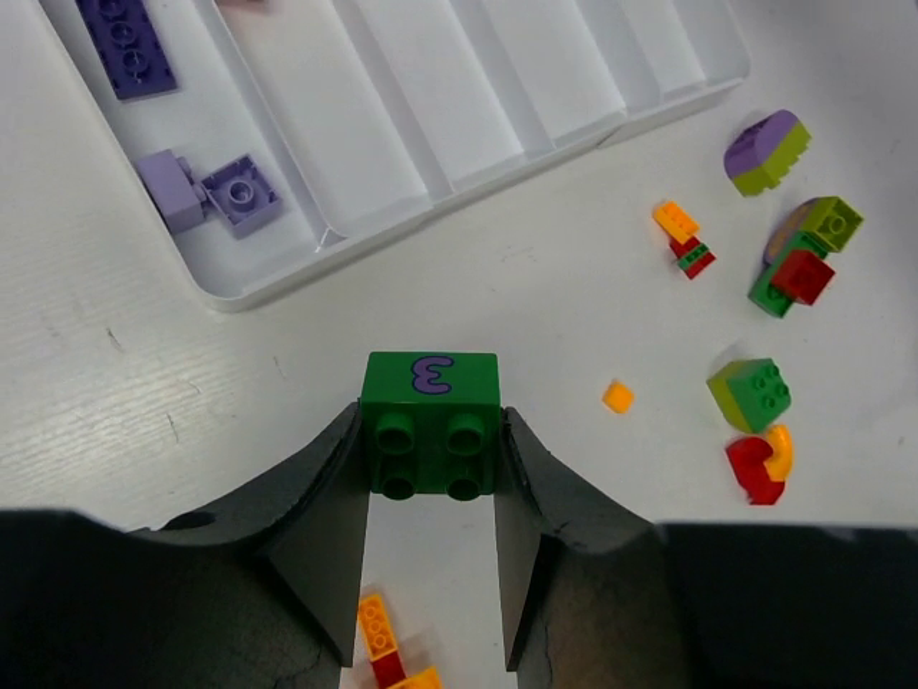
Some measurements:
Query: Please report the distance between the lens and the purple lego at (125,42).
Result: Approximately 11.9 inches
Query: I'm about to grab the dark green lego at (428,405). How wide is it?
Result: Approximately 1.2 inches
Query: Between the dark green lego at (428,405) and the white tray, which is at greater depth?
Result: The white tray
